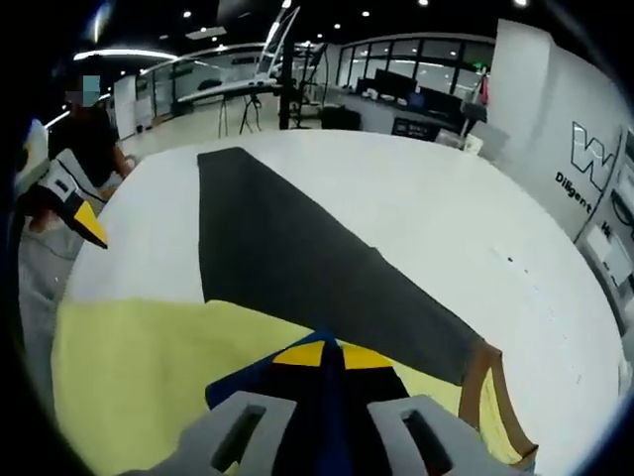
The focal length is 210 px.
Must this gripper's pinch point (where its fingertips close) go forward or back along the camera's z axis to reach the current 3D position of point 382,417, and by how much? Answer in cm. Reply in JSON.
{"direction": "back", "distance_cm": 8.2}

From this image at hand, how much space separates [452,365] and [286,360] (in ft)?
0.379

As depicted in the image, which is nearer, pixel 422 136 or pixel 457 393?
pixel 457 393

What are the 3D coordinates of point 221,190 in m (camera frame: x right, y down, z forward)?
(-0.136, -0.073, 0.235)

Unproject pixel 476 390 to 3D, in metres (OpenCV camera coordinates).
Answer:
(0.107, 0.102, 0.096)

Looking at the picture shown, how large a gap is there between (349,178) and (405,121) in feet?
6.445

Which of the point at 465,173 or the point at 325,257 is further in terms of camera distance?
the point at 465,173

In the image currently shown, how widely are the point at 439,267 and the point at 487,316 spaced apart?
7.2 centimetres

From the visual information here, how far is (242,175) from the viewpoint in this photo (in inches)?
10.44

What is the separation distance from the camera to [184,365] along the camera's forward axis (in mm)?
95

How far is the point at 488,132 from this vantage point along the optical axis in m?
1.384

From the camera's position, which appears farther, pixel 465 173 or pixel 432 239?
pixel 465 173

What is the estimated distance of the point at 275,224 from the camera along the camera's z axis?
199 mm

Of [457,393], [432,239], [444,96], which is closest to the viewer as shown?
[457,393]

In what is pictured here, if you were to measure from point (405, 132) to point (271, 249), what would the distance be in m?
2.151

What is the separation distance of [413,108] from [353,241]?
2366 mm

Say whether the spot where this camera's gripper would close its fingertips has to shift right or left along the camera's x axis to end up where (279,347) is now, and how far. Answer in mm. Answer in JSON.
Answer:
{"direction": "left", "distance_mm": 41}

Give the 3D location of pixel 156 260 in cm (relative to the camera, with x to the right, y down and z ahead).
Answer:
(-16.4, 1.1, 14.9)

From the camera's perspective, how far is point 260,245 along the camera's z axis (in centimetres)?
17.7

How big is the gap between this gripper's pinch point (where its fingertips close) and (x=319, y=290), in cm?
3.9

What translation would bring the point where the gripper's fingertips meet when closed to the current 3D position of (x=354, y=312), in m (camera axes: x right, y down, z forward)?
(0.006, -0.010, 0.014)

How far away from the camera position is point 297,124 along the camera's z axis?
3008 mm

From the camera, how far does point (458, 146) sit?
172.7cm

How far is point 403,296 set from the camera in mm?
156

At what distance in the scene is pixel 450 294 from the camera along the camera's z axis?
16.3 cm

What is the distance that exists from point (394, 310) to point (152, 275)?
20.8 cm

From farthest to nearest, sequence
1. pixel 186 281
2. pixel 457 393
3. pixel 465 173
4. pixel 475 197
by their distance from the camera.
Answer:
1. pixel 465 173
2. pixel 475 197
3. pixel 186 281
4. pixel 457 393
